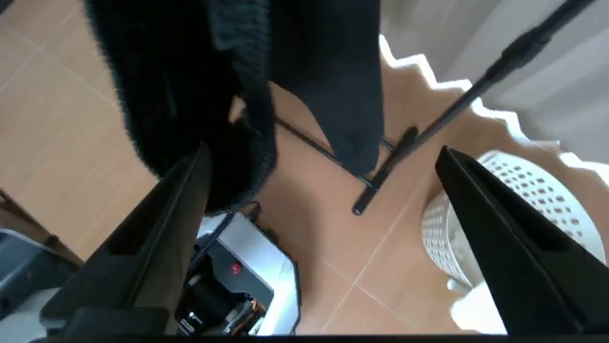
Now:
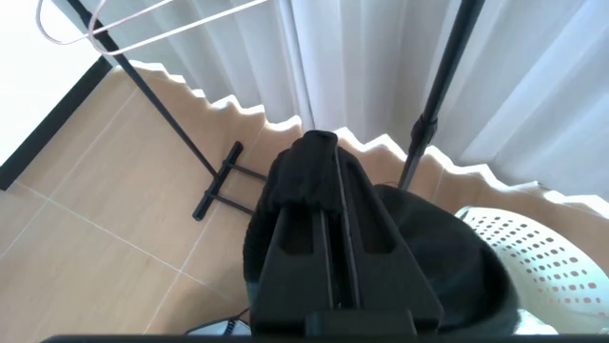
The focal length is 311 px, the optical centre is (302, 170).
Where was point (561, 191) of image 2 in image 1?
[579, 156]
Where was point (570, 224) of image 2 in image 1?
[574, 188]
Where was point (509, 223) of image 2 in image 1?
[527, 175]
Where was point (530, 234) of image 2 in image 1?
[542, 190]
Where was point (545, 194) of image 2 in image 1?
[562, 155]
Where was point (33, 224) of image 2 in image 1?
[23, 74]
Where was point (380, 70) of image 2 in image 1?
out of view
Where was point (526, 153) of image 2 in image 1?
[569, 109]
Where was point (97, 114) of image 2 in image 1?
out of view
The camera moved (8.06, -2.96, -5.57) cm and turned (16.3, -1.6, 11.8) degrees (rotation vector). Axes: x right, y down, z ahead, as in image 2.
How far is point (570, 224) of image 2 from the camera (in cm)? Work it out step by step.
Match in image 1: (574, 188)
Lens distortion: small
Corrected for the turn = (574, 188) rotated by (-16.3, 1.6, -11.8) degrees = (606, 219)
Shift in x = 606 - 570 = 36 px
Pixels from centre = 606 - 302 = 304 px
Depth = (focal length · move right - pixels from centre · move ahead) / shift = (311 · 8.06 - 304 · (-5.57)) / 36 = (2506.66 - (-1693.28)) / 36 = 4199.94 / 36 = 116.7 cm
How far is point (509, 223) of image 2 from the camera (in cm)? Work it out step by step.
Match in image 1: (527, 175)
Lens distortion: small
Corrected for the turn = (527, 175) rotated by (-16.3, 1.6, -11.8) degrees = (552, 216)
Shift in x = 552 - 509 = 43 px
Pixels from centre = 552 - 302 = 250 px
Depth = (focal length · move right - pixels from centre · move ahead) / shift = (311 · 8.06 - 250 · (-5.57)) / 43 = (2506.66 - (-1392.5)) / 43 = 3899.16 / 43 = 90.7 cm
